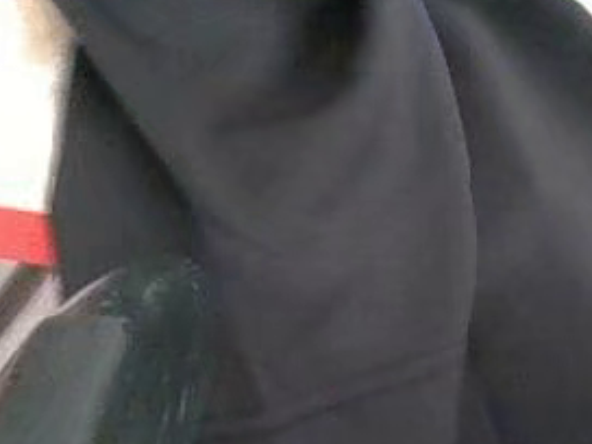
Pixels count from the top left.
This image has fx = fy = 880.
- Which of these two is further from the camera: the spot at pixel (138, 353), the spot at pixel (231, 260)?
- Farther: the spot at pixel (231, 260)
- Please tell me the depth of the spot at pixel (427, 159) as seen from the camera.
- Around 20.0 cm.
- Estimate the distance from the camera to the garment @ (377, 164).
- 19.8 cm or so.
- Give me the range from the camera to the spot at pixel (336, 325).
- Estimated at 18.0 cm.
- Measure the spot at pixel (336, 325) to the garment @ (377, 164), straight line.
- I get 3.9 cm.
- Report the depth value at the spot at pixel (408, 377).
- Roughly 18.0 cm from the viewpoint.
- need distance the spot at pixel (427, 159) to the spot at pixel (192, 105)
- My estimate is 5.4 cm.
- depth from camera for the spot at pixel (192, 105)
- Around 20.0 cm.
